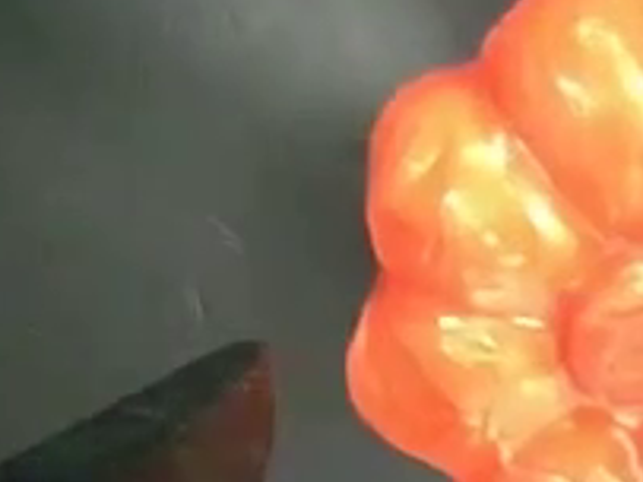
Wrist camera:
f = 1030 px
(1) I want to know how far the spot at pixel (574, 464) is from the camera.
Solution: 4.7 inches.
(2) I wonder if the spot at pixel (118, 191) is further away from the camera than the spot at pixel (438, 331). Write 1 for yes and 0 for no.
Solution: 1
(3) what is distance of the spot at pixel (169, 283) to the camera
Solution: 7.5 inches.
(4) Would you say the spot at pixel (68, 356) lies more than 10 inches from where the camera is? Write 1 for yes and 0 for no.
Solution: 0
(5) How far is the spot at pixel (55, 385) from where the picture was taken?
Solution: 7.9 inches.
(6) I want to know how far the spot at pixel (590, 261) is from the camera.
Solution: 4.5 inches.
